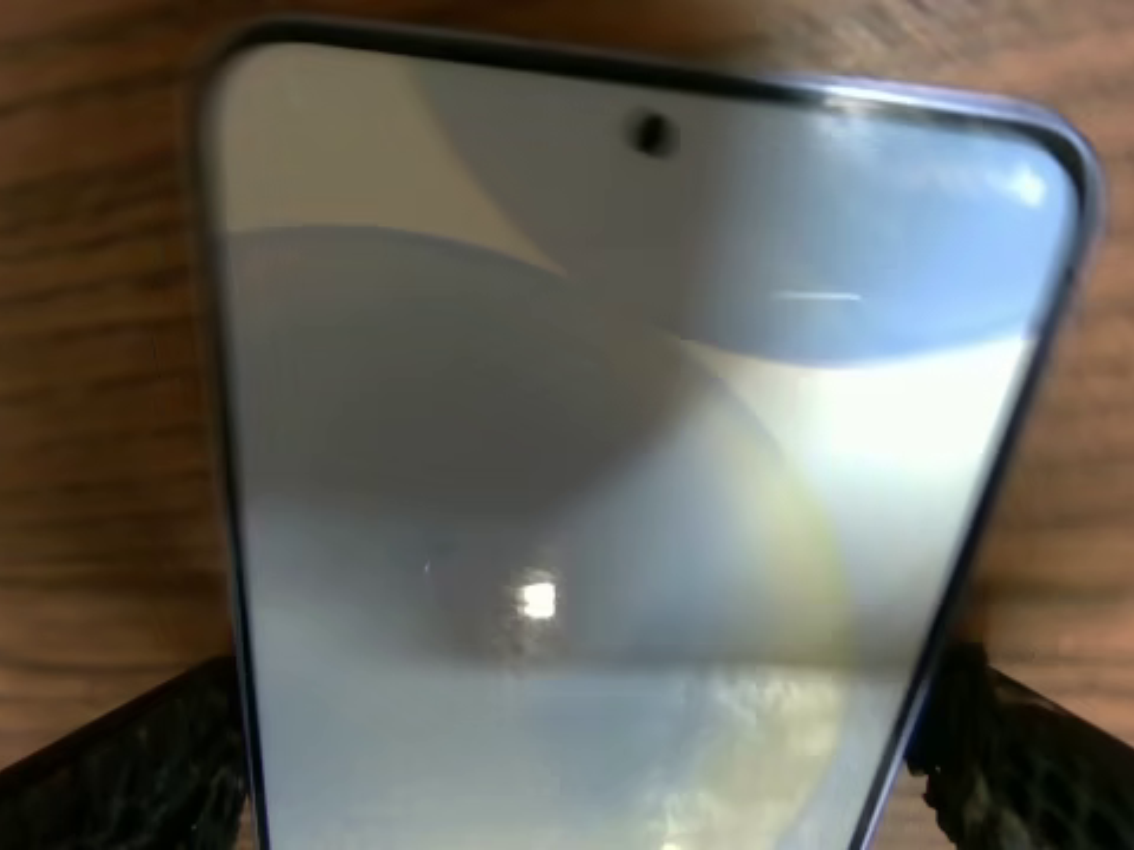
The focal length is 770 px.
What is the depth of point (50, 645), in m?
0.094
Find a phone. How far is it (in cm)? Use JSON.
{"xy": [634, 303], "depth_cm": 6.5}
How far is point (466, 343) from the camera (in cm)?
6.7
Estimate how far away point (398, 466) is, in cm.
7.2
